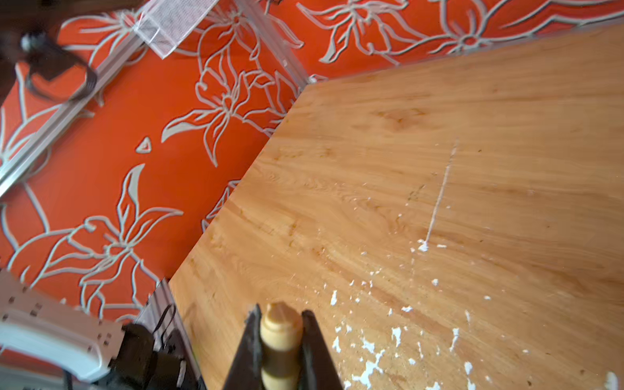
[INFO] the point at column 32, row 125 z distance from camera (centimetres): 50.1
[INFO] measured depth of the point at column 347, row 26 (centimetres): 64.4
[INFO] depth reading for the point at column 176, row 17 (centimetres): 52.6
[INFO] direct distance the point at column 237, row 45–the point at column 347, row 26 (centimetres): 33.0
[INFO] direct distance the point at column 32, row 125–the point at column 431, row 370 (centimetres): 80.7
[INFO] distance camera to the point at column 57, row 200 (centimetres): 55.5
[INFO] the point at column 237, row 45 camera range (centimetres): 74.9
